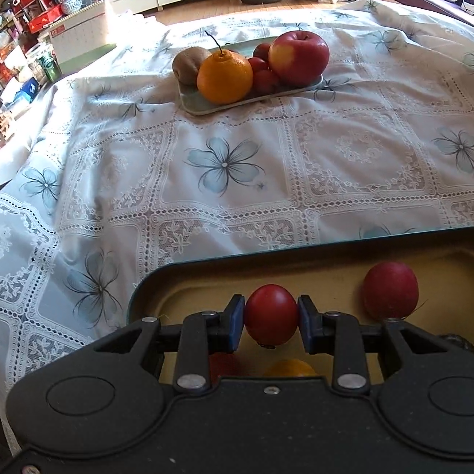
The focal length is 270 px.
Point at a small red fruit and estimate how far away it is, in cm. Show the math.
Location: (270, 314)
Endpoints: (251, 293), (290, 338)
Size in the image = √((290 - 251)² + (338 - 293)²) = 60 px
Physical size ≈ 3.2 cm
Distance = focal length × physical size / size in the image = 270 × 3.2 / 60 = 14.4 cm
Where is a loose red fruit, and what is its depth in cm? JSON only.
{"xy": [391, 290], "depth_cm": 16.4}
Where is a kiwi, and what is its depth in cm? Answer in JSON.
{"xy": [186, 66], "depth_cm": 28.9}
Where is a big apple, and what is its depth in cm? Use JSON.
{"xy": [299, 57], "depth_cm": 26.5}
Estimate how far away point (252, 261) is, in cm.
18.8
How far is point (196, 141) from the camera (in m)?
0.263
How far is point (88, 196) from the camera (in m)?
0.247
